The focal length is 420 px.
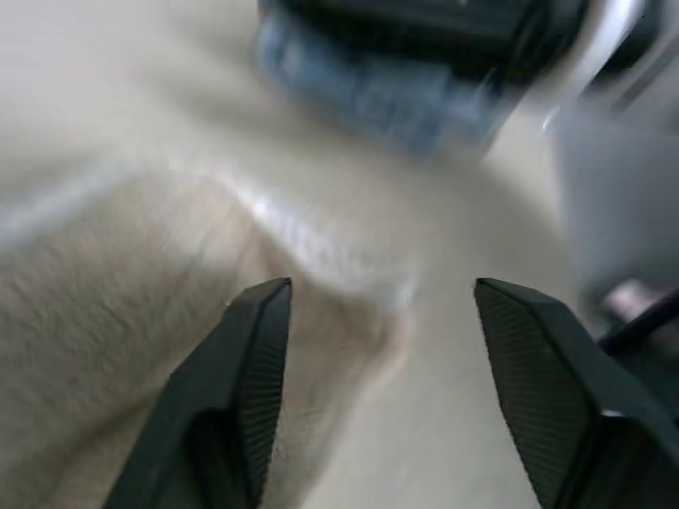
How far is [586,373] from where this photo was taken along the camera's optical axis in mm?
61

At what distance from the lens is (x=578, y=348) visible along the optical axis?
0.216 feet

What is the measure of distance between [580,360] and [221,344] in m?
0.057

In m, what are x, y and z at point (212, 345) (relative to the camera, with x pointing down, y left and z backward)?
(0.015, 0.021, -0.069)

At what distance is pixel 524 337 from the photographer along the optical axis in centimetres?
7.6

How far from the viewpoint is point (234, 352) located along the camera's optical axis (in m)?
0.067

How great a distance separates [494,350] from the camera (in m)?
0.093

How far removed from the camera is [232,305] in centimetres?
8.0

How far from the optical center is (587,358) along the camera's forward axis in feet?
0.210

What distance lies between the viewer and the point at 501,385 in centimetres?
8.8

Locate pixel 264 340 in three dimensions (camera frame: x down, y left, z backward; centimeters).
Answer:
(1.5, 1.3, -7.4)

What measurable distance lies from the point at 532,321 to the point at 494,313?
1.8 centimetres

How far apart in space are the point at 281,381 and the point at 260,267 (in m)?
0.058

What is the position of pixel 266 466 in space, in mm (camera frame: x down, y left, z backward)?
(37, 13, -73)

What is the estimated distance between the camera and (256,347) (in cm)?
6.9
